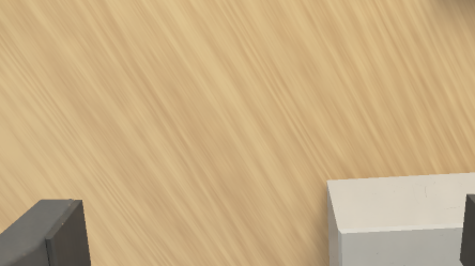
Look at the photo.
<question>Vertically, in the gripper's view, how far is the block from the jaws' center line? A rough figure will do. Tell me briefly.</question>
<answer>Target offset 4 cm down.</answer>
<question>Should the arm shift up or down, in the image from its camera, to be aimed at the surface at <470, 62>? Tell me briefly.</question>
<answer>Up.</answer>
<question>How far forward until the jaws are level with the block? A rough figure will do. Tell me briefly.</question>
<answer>5 cm in the pointing direction.</answer>
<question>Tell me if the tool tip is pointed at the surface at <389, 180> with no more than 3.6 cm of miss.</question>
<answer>No.</answer>
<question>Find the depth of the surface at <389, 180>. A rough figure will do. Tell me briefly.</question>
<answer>Close to 22 cm.</answer>
